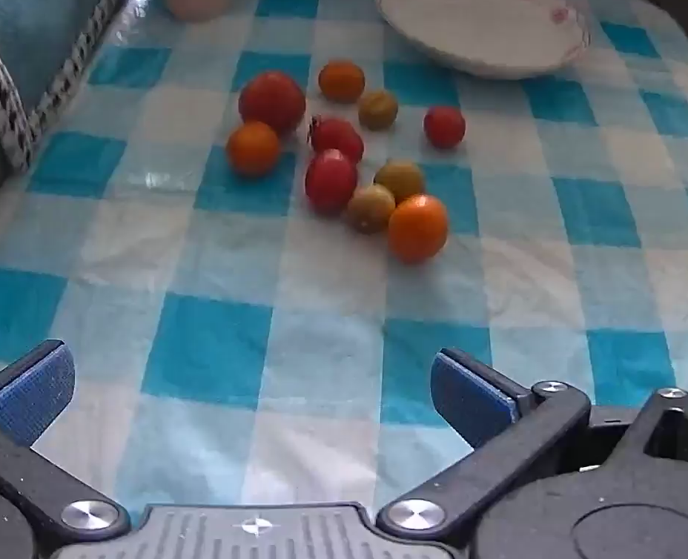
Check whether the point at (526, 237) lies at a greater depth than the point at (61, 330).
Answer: yes
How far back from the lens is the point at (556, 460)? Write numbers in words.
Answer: nine centimetres
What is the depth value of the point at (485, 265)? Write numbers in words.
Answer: thirty centimetres
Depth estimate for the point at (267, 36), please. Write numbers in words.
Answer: forty-two centimetres
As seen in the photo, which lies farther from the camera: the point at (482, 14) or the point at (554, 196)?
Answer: the point at (482, 14)
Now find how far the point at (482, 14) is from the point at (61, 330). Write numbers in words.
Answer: forty-three centimetres
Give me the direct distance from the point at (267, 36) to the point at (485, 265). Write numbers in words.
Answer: twenty-seven centimetres
